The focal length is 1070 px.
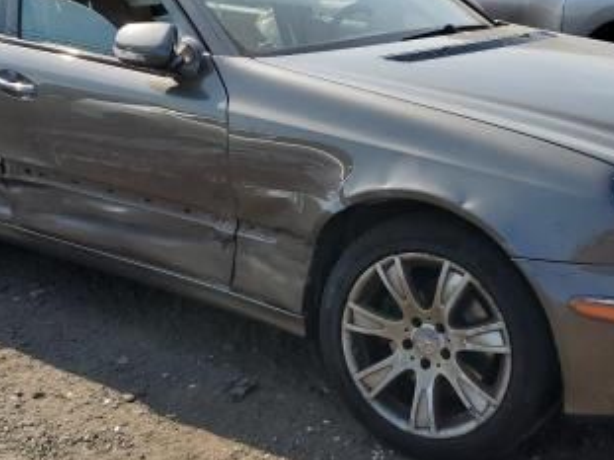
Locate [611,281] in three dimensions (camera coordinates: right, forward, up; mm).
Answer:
(779, 2762, -131)

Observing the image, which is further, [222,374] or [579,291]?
[222,374]

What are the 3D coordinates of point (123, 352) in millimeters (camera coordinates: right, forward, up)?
(-688, 4049, -457)

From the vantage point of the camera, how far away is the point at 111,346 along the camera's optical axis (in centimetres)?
410

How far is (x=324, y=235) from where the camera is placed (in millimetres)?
3289

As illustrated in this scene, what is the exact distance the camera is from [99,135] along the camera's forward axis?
3.79 m

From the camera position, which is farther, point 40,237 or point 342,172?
point 40,237

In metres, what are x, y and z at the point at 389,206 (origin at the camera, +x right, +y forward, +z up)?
(0.24, 3.15, 0.07)

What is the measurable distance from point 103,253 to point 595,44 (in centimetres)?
202

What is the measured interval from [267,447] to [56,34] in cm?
180

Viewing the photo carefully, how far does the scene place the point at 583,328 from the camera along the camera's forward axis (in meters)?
2.80

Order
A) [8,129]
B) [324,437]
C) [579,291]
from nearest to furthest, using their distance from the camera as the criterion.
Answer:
[579,291] < [324,437] < [8,129]

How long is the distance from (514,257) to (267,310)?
0.93 m

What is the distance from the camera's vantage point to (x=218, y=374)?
3.86m

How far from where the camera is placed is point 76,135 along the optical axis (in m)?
3.88

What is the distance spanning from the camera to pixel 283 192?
333 cm

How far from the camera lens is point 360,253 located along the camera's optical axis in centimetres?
317

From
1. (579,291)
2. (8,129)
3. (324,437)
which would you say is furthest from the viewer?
(8,129)

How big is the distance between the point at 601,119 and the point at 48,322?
238 centimetres

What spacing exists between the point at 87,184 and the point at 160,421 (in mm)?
925

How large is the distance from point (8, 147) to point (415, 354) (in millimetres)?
1927

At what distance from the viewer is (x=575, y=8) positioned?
6.02 metres

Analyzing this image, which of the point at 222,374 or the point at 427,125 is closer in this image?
the point at 427,125
